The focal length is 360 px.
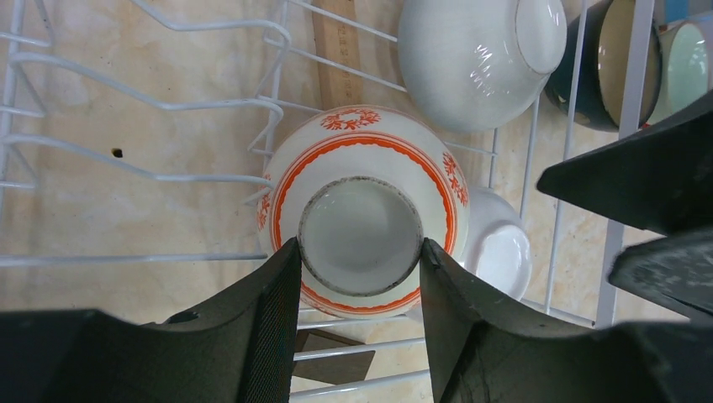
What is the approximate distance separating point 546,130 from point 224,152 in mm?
321

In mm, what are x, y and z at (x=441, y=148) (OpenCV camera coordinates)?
(36, -24, 166)

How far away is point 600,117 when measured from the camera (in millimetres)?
318

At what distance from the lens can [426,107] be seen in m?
0.244

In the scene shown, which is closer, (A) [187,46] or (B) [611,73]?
(A) [187,46]

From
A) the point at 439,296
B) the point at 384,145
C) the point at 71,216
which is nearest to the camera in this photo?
the point at 439,296

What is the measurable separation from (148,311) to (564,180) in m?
0.233

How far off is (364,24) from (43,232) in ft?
0.743

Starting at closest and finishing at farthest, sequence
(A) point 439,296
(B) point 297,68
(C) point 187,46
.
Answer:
(A) point 439,296 → (C) point 187,46 → (B) point 297,68

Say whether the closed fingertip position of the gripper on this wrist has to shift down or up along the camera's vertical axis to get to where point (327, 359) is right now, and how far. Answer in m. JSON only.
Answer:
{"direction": "down", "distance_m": 0.089}

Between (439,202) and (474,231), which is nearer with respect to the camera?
(439,202)

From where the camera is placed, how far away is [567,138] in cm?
26.6

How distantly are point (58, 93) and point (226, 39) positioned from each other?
0.290ft

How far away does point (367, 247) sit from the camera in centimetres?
14.0

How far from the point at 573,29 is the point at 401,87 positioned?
17.8cm

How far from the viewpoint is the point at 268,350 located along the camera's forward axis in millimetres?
85

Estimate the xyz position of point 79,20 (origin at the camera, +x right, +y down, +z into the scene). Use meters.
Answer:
(-0.139, -0.089, 0.176)

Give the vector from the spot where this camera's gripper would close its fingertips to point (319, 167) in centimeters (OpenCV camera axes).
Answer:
(-1.8, -3.3, 0.2)

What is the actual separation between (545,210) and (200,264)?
13.32 inches

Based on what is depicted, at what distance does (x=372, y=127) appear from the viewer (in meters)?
0.157

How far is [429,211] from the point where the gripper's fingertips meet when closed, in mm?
32

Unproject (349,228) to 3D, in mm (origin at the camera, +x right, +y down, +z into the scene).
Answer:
(-5, 10, 139)

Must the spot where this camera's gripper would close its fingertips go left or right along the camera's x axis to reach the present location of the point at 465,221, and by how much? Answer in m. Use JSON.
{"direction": "right", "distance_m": 0.047}

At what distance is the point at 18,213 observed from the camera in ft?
0.558

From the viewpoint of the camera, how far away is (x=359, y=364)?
0.260 meters

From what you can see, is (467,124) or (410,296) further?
(467,124)

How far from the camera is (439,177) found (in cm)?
15.6
